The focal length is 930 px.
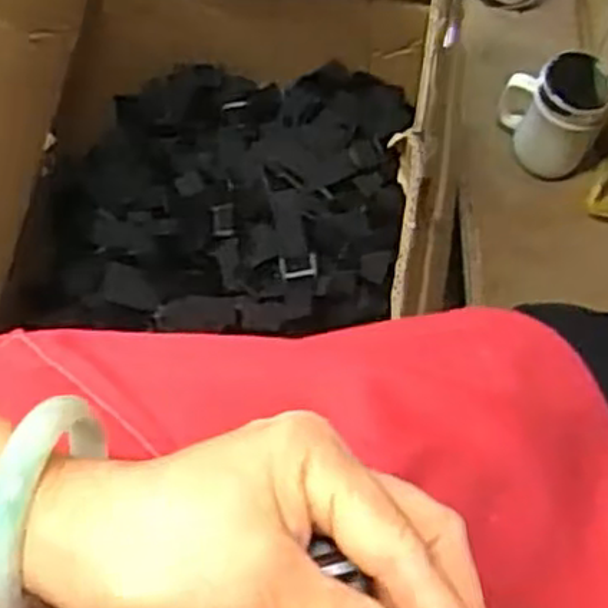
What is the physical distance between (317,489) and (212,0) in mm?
792

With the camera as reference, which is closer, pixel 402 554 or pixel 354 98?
pixel 402 554

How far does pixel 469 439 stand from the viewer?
0.40 meters

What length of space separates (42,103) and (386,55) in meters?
0.38

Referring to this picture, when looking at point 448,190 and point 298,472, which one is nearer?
point 298,472

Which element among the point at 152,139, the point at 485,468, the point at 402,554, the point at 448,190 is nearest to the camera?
the point at 402,554

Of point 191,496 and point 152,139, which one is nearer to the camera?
point 191,496

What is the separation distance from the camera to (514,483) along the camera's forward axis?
0.40 metres

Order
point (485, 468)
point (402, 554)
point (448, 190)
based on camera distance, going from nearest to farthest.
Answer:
point (402, 554) → point (485, 468) → point (448, 190)

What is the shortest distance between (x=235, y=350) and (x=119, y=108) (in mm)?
699

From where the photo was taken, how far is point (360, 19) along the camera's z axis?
93.7cm

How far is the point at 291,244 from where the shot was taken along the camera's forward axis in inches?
32.68

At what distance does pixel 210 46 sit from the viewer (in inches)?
40.88

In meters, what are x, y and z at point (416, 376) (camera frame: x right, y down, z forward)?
(0.048, 0.031, 0.398)

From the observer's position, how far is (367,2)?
0.90 metres

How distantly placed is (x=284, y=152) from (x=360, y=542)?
0.69 metres

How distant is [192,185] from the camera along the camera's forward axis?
34.41 inches

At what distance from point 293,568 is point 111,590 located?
49mm

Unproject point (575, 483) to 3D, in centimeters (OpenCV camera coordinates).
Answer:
(12.0, 7.9, 41.0)

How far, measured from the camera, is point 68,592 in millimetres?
258

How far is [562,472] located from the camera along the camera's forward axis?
0.41 m

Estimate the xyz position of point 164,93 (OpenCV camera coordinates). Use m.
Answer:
(-0.157, -0.236, 1.045)

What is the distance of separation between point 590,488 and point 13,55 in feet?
1.89
